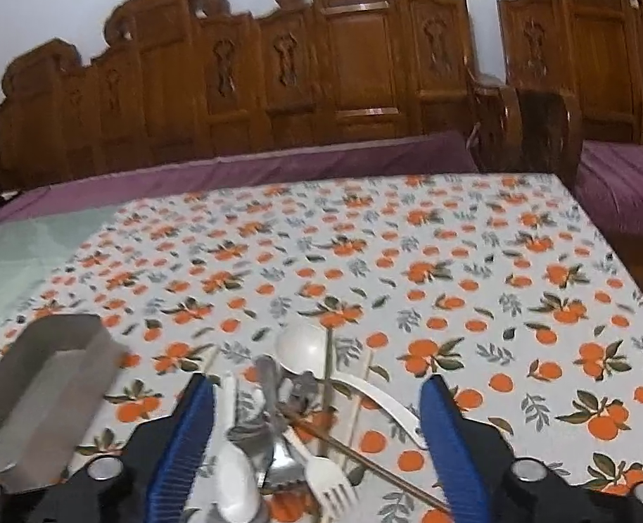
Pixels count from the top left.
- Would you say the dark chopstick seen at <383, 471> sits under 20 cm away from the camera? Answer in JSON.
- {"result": false}
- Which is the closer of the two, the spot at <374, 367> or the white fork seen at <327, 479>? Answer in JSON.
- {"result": "white fork seen at <327, 479>"}
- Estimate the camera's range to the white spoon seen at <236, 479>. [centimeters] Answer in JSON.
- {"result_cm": 27.3}
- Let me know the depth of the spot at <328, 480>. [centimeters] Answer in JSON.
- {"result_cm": 26.6}
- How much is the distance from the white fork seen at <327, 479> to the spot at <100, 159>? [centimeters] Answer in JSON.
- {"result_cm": 166.4}
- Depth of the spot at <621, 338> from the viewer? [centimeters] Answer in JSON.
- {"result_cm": 34.6}
